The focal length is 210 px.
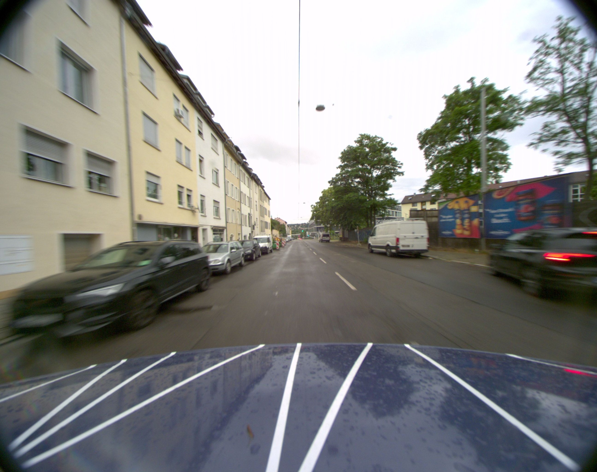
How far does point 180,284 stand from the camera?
5117mm

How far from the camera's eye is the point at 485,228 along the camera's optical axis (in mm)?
11695

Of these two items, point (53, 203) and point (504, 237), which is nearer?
point (53, 203)

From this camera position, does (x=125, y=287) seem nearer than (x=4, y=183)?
Yes

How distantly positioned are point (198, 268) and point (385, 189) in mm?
27368

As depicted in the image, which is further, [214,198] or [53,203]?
[214,198]

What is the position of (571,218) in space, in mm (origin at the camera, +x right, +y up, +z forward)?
(10388, 767, 8003)

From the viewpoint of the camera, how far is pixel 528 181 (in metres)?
63.6

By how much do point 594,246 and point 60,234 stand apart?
13.3m

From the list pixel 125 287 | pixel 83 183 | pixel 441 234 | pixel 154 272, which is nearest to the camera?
pixel 125 287

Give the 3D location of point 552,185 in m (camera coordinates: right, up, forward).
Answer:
(10.29, 2.14, 8.54)

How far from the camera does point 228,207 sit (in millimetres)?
24153

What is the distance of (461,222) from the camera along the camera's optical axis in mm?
13420

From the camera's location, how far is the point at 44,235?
6.30 m

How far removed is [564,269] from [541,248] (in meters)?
0.70

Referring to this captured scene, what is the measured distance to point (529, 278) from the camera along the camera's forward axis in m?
4.64

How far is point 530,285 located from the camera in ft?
15.0

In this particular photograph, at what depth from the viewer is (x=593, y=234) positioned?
7434 millimetres

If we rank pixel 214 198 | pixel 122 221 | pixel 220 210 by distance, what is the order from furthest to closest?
pixel 220 210 > pixel 214 198 > pixel 122 221

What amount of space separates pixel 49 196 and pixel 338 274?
1045 centimetres

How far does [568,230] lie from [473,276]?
13.4ft

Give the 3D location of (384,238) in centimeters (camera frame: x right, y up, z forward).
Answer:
(584, -1, 1436)

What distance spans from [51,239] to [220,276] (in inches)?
213
